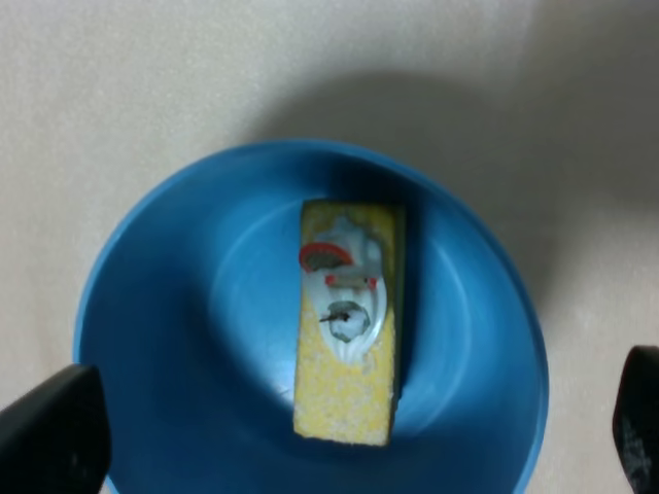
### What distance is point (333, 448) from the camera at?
0.200 metres

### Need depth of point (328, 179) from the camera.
0.172 metres

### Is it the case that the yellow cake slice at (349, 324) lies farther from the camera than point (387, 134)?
no

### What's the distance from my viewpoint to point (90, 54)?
0.200 metres

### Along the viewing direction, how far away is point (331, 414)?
0.163 metres

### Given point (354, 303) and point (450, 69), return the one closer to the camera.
point (354, 303)

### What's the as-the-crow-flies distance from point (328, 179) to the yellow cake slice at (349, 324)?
0.041 metres

